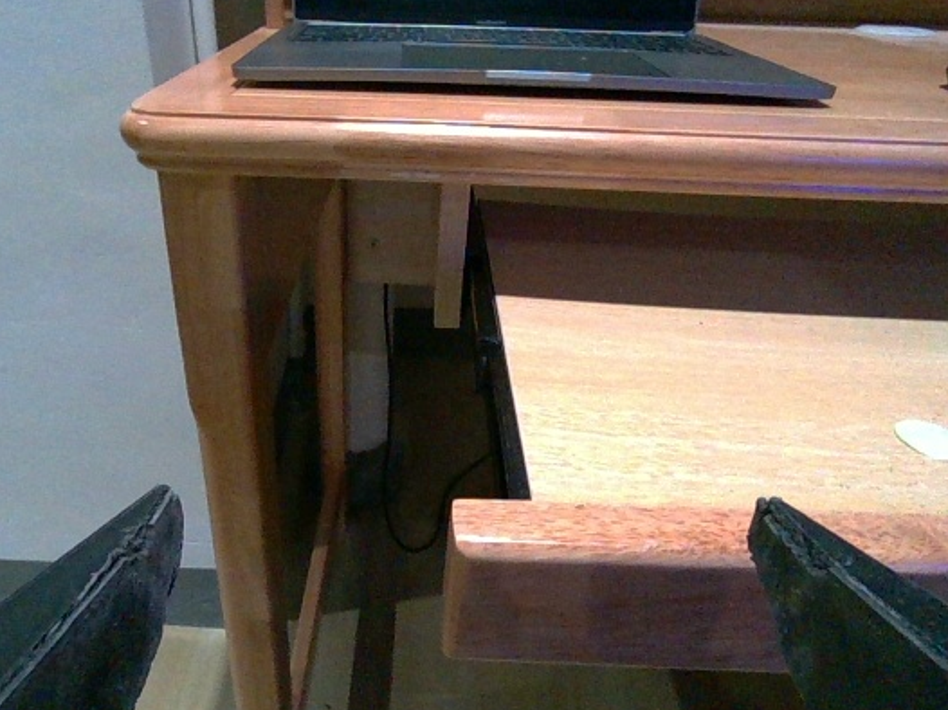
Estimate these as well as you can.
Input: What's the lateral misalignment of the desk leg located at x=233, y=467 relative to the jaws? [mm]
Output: 107mm left.
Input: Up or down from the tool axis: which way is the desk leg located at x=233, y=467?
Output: Down.
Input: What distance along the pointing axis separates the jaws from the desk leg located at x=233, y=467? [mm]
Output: ~258mm.
